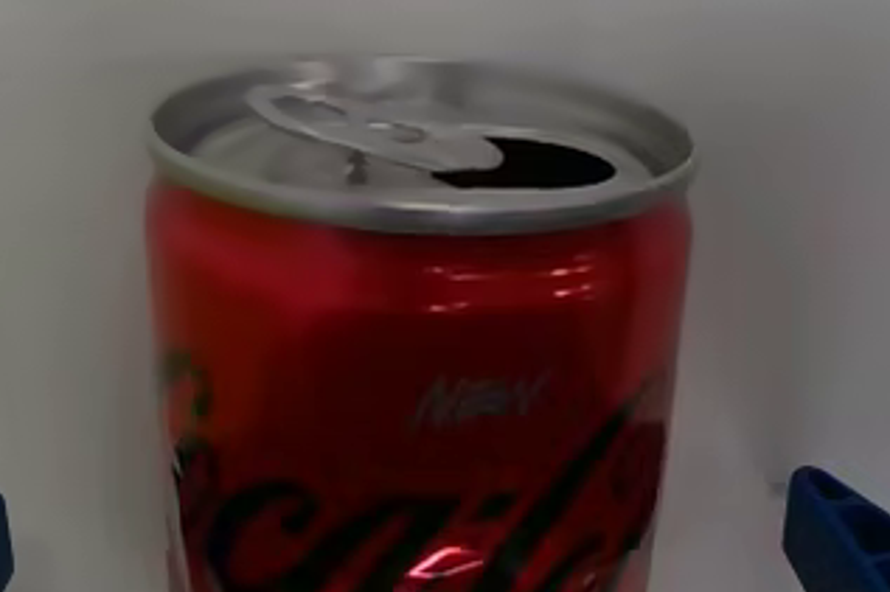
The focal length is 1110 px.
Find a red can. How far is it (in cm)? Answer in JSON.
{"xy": [419, 394], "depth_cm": 8.8}
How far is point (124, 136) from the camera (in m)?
0.14
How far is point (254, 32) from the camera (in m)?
0.14
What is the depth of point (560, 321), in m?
0.09
